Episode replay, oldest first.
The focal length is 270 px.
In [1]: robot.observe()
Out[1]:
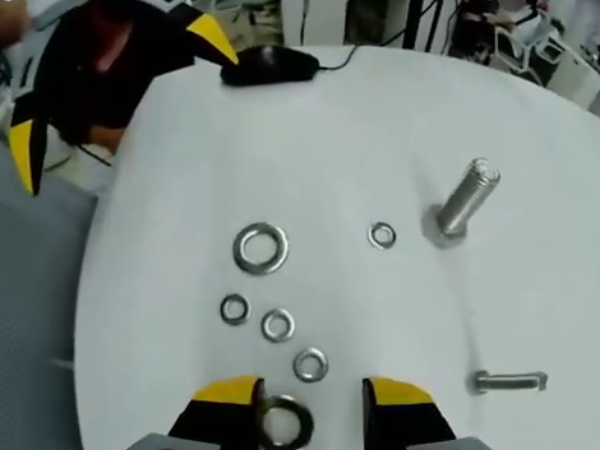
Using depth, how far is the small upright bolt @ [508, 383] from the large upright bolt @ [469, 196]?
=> 0.101 m
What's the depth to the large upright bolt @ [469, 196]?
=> 0.129 m
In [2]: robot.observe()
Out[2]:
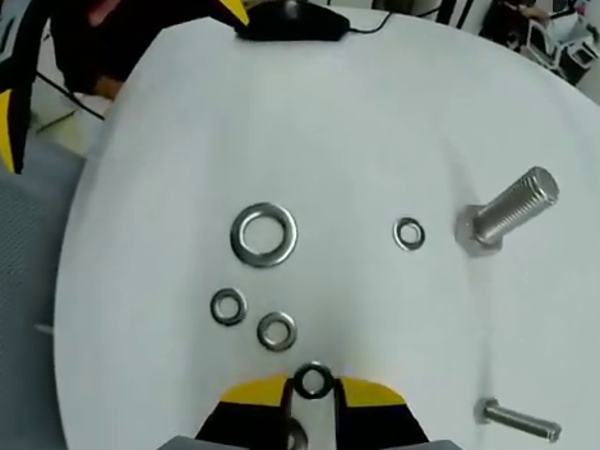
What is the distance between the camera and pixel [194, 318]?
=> 0.127 m
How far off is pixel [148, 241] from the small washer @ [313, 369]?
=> 0.118 m
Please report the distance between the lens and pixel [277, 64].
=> 0.204 m
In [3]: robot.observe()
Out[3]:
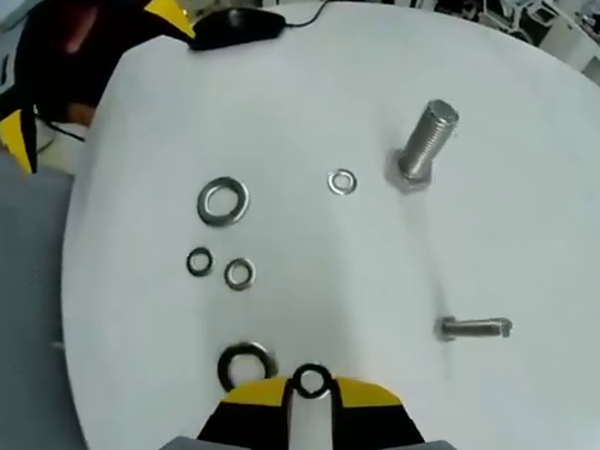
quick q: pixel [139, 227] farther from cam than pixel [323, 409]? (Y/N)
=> Y
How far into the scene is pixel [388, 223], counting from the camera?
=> 0.166 m
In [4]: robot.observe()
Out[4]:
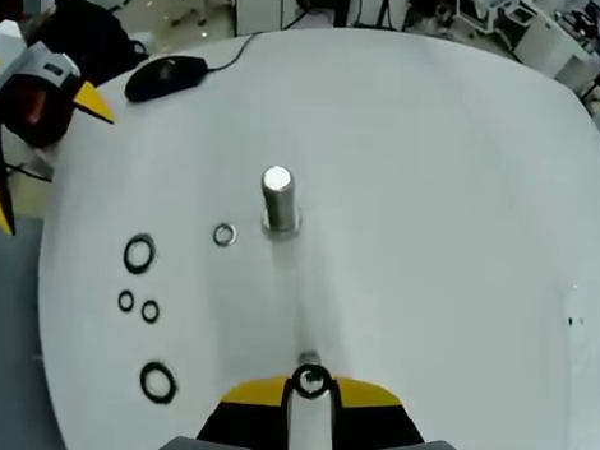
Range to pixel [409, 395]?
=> 0.163 m
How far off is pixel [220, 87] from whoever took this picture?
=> 0.280 m
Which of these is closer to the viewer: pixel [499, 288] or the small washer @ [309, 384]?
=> The small washer @ [309, 384]
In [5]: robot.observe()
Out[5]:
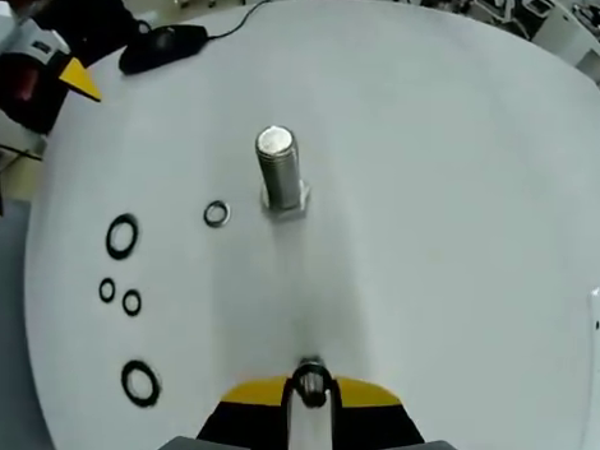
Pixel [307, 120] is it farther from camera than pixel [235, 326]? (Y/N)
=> Y
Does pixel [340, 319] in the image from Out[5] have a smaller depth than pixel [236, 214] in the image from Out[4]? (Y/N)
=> Y
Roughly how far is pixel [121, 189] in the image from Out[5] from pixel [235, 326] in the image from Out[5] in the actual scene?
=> 0.148 m
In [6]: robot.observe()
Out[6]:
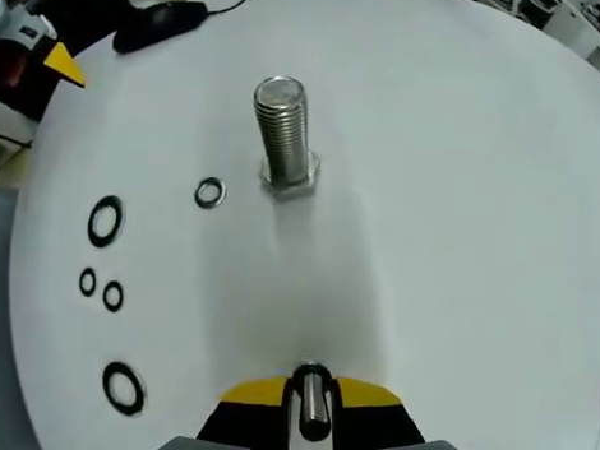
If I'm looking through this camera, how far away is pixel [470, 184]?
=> 0.147 m
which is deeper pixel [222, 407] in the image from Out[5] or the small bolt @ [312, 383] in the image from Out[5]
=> The small bolt @ [312, 383] in the image from Out[5]
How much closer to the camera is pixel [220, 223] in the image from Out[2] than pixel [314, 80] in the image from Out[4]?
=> 0.136 m
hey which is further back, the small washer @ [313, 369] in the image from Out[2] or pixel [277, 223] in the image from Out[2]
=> Pixel [277, 223] in the image from Out[2]
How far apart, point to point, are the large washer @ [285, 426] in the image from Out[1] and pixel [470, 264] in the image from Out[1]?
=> 0.157 m
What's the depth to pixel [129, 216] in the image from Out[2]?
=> 0.152 m
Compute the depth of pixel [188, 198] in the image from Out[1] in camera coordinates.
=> 0.198 m
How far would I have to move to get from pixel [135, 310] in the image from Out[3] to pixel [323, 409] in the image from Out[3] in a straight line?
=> 0.136 m
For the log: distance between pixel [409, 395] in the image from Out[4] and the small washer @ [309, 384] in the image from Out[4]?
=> 0.108 m
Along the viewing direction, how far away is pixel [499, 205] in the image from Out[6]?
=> 0.143 m
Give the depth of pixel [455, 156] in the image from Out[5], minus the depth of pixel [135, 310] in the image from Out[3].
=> 0.040 m
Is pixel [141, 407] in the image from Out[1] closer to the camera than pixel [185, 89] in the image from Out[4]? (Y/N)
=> Y
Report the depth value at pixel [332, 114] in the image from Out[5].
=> 0.203 m
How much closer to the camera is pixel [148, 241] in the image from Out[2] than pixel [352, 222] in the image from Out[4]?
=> 0.072 m
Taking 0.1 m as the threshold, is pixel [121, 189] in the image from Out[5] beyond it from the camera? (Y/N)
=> Y
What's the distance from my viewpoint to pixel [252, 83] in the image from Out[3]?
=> 0.219 m
